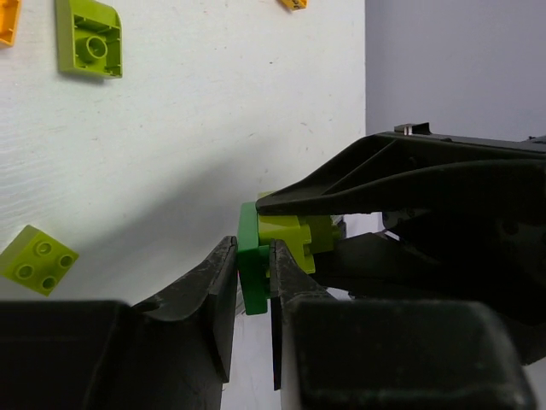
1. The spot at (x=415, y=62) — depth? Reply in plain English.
The spot at (x=415, y=62) has a depth from the camera of 23.8 inches.
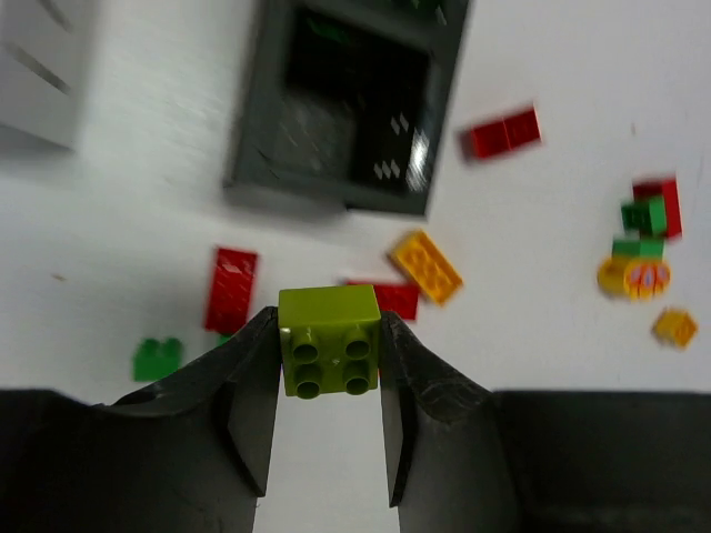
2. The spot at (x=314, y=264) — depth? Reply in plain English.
The spot at (x=314, y=264) has a depth from the camera of 14.1 inches.
